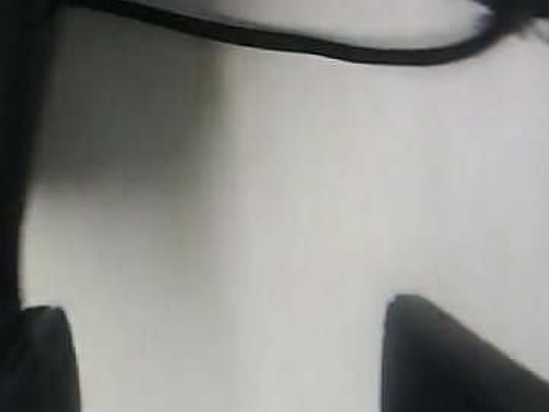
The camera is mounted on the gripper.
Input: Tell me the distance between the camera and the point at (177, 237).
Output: The point at (177, 237) lies at roughly 0.373 m from the camera.
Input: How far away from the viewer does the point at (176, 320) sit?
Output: The estimated depth of the point at (176, 320) from the camera is 0.396 m.
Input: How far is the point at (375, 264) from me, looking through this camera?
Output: In this image, the depth of the point at (375, 264) is roughly 0.341 m.
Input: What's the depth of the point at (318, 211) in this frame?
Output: From the viewpoint of this photo, the point at (318, 211) is 0.339 m away.
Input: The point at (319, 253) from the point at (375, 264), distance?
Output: Straight-line distance, the point at (319, 253) to the point at (375, 264): 0.026 m.
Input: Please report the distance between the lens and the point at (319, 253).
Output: The point at (319, 253) has a depth from the camera of 0.348 m.
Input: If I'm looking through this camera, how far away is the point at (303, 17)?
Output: From the viewpoint of this photo, the point at (303, 17) is 0.307 m away.
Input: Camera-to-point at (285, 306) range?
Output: The point at (285, 306) has a depth from the camera of 0.368 m.
